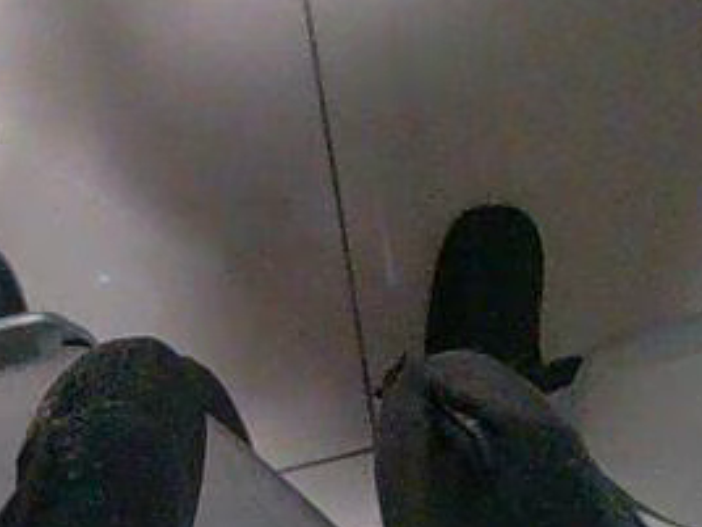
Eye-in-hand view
Of pixel <124, 370> and pixel <433, 182>, the one sitting further away is pixel <433, 182>.
The distance between the camera and pixel <85, 488> comes out to 6.9 centimetres.
Pixel <349, 370> appears at a camera distance of 64.2 centimetres.
The depth of pixel <313, 344> is 63.4 centimetres.
The real-world distance between pixel <85, 488> and pixel <341, 174> is approximately 56.4 centimetres.
Pixel <488, 260> sits 64.8 centimetres from the camera.
Looking through the camera, pixel <341, 174> is about 62.9 centimetres away.
